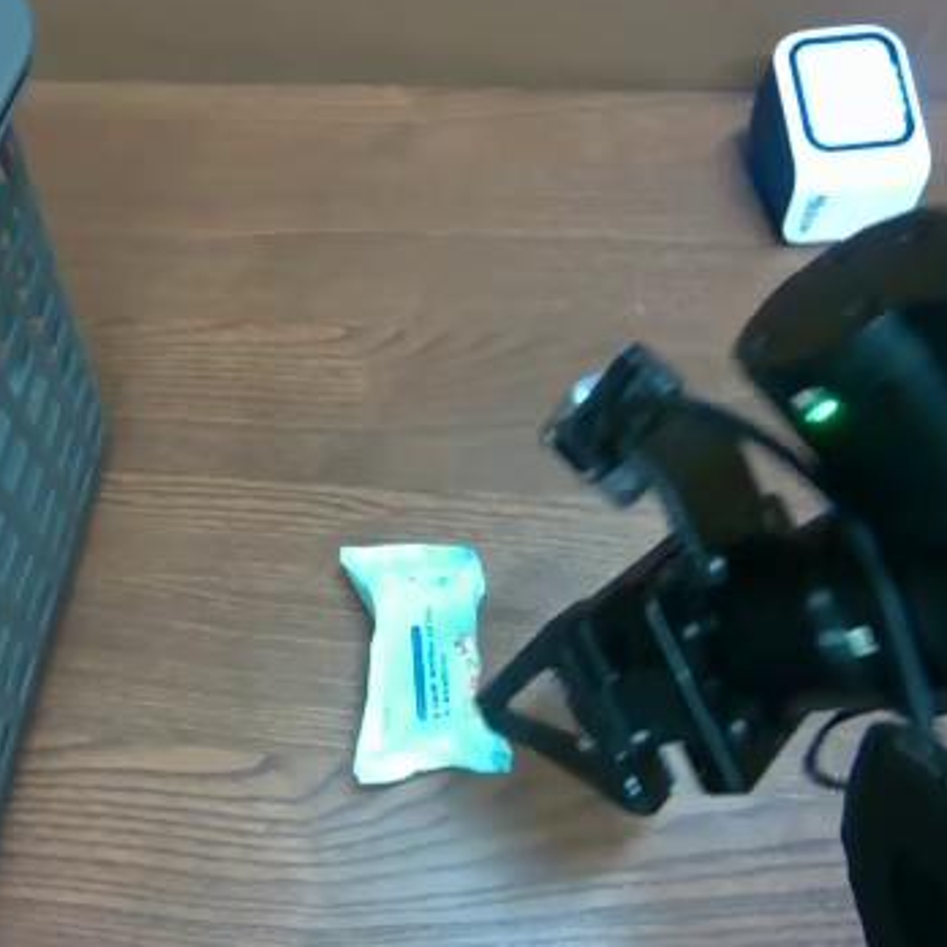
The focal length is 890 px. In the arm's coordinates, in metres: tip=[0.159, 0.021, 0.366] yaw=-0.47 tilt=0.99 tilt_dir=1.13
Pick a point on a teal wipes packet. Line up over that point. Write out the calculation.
Teal wipes packet: pixel (420, 580)
Going straight down, the gripper lands at: (384, 929)
Offset right in the image ~ 0.020 m
Offset up in the image ~ 0.166 m
Image right, in the arm's axes = (cos(yaw), sin(yaw)) = (cos(-0.47), sin(-0.47)) = (0.892, -0.453)
Image up, in the arm's axes = (-sin(yaw), cos(yaw)) = (0.453, 0.892)
Move = offset right * image right + offset up * image up = 0.020 * (0.892, -0.453) + 0.166 * (0.453, 0.892) = (0.093, 0.139) m
Goal = tip + move = (0.159, 0.021) + (0.093, 0.139) = (0.252, 0.160) m
Length of the move = sqrt(0.093**2 + 0.139**2) = 0.167 m
Lined up before the move (within 0.02 m)? 0.167 >= 0.02, so no
